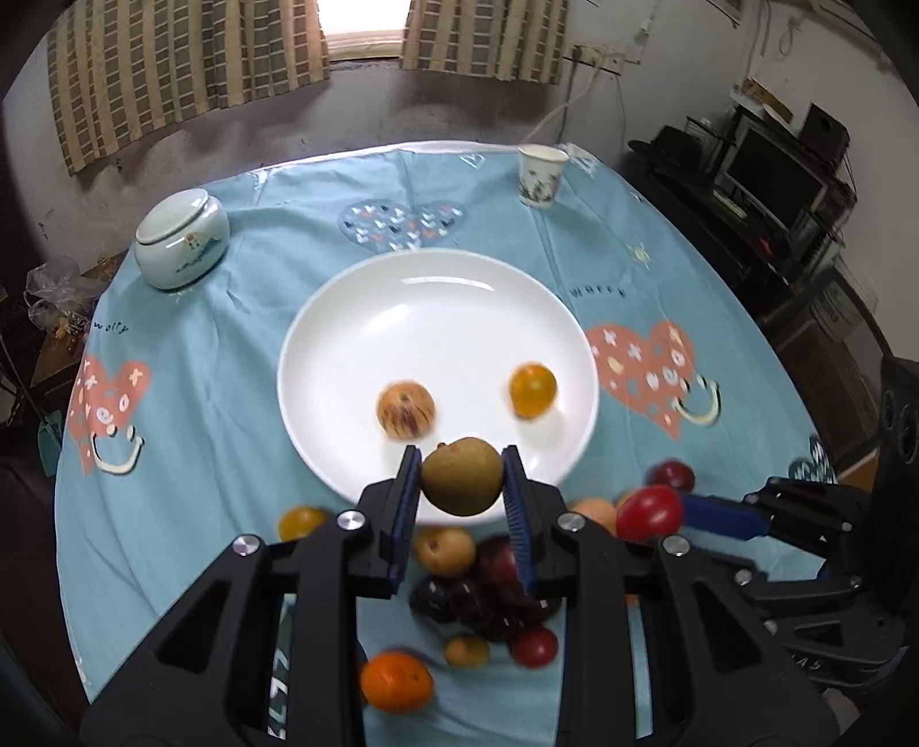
Would an on-camera flash light the brown-green round fruit at pixel (460, 475) more strongly than the striped tan fruit at pixel (405, 409)?

yes

Suppose a depth sensor read the brown-green round fruit at pixel (460, 475) as exactly as far away as the paper cup at pixel (540, 174), and the reading for the paper cup at pixel (540, 174) was accurate. Was the reading for the brown-green round fruit at pixel (460, 475) too high or too low?

too high

If a robot used the white lidded jar at pixel (181, 238)'s position as its estimate of where the brown-green round fruit at pixel (460, 475) is, which way would that estimate be off in the image, right or left?

left

With a dark bar growing down from the image's top, would the paper cup at pixel (540, 174) stay uncovered longer than the brown-green round fruit at pixel (460, 475)?

no

After flipping this image so top swaps with bottom, is the white lidded jar at pixel (181, 238) on the right or left?

left

Reading the image from its top edge downward, does the brown-green round fruit at pixel (460, 475) come after the white lidded jar at pixel (181, 238)?

yes

